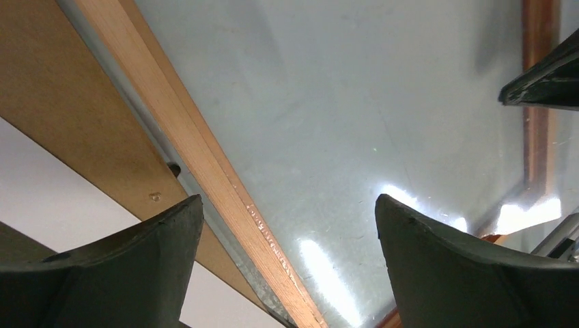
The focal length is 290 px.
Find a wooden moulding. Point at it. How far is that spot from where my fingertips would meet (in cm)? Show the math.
Where the fingertips would meet: at (288, 202), depth: about 14.9 cm
Wooden moulding: at (125, 35), depth: about 13.1 cm
Ahead = object depth - fingertip depth = 13.1 - 14.9 = -1.8 cm
Right of the fingertips: about -7.3 cm
Down from the fingertips: about -7.7 cm
Distance = sqrt(ahead^2 + right^2 + down^2) = sqrt((-1.8)^2 + (-7.3)^2 + (-7.7)^2) = 10.8 cm
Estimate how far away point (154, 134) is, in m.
0.147
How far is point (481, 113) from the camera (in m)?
0.274
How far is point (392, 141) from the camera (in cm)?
22.9
